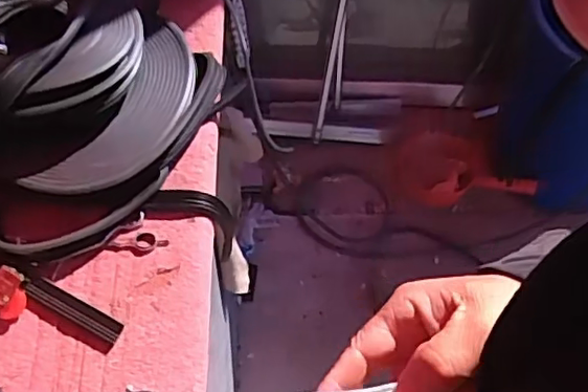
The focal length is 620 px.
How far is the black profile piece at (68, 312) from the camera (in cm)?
66.9
